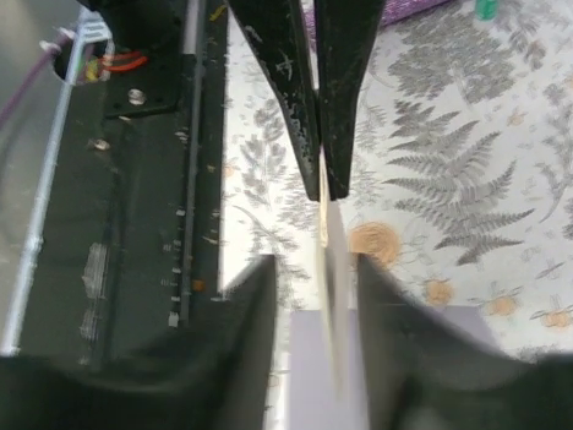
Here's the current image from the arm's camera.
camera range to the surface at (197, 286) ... 40.2 cm
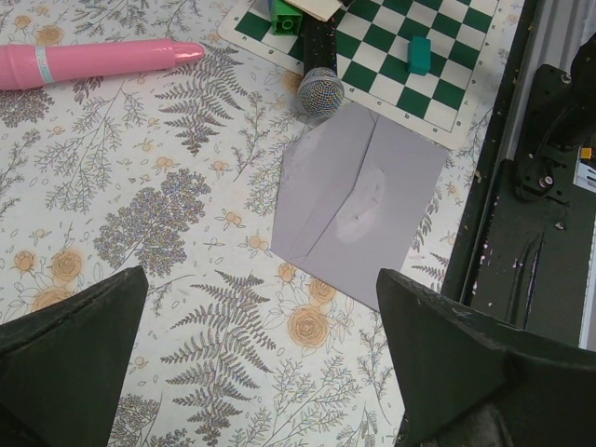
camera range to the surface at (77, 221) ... 37.8 cm
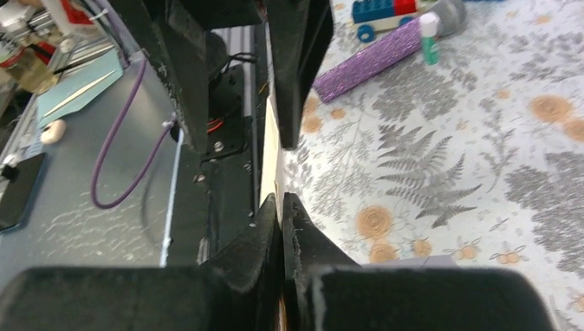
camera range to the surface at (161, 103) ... 68.7 cm
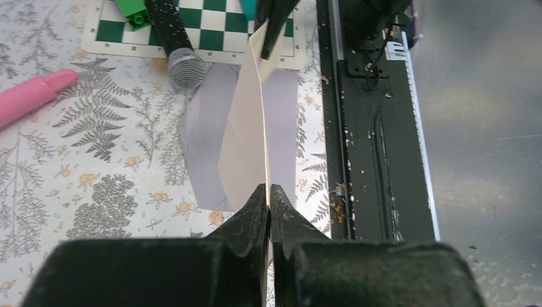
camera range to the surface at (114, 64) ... 41.3 cm
